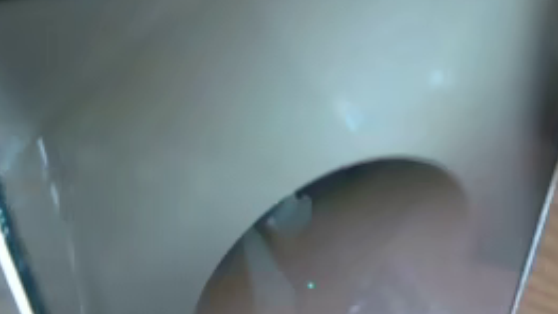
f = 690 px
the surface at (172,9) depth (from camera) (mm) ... 64
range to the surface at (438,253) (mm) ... 104
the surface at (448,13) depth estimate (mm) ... 79
